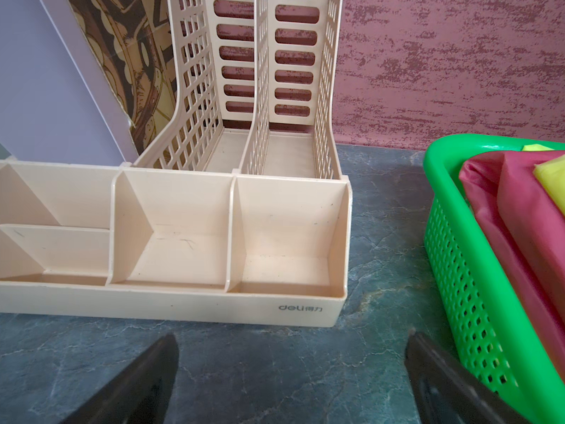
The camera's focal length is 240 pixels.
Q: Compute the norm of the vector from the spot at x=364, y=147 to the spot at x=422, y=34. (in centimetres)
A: 16.3cm
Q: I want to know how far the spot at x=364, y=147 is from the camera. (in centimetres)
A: 40.2cm
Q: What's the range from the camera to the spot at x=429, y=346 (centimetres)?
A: 8.0cm
